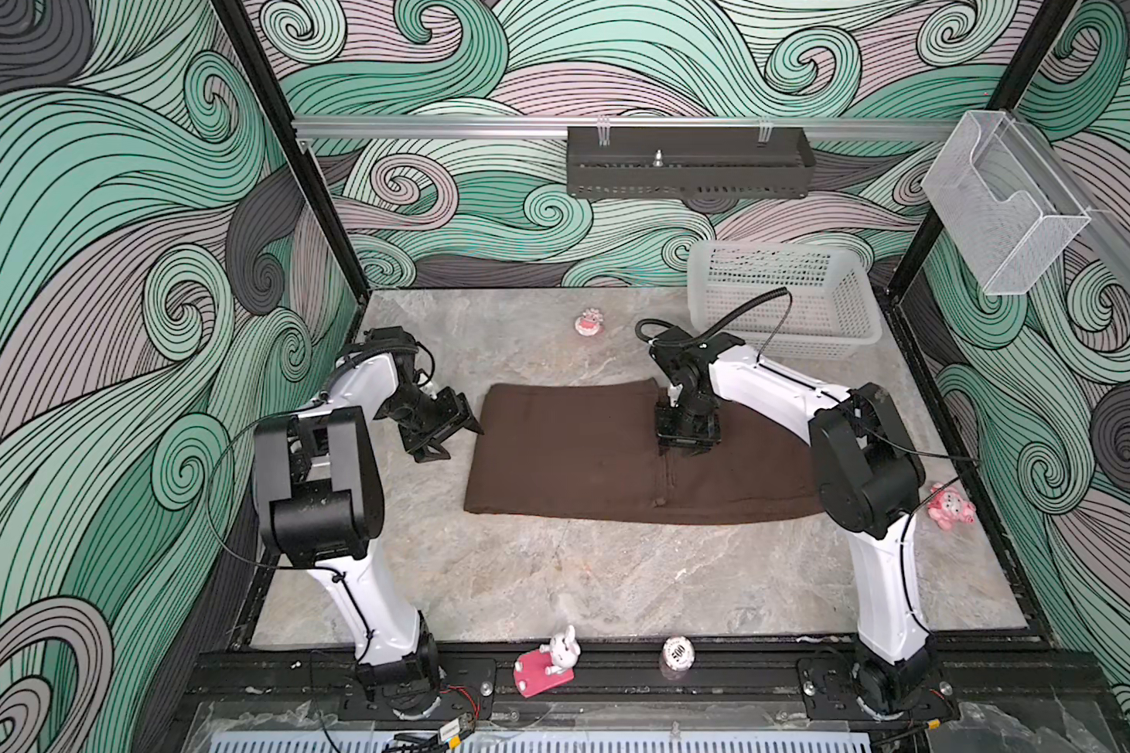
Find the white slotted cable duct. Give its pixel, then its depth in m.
(708, 750), 0.709 m
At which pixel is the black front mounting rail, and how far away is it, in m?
(1003, 678), 0.767 m
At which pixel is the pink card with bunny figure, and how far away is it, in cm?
(549, 666), 72.0 cm
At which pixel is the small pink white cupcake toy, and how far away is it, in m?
(590, 323), 1.148 m
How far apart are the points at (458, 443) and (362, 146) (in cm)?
56.8
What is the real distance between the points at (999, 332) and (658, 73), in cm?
73.6
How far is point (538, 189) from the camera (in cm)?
111.0
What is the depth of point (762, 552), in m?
0.876
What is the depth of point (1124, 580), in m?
0.739
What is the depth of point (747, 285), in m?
1.251
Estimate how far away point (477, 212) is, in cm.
115.8
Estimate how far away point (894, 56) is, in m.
0.914
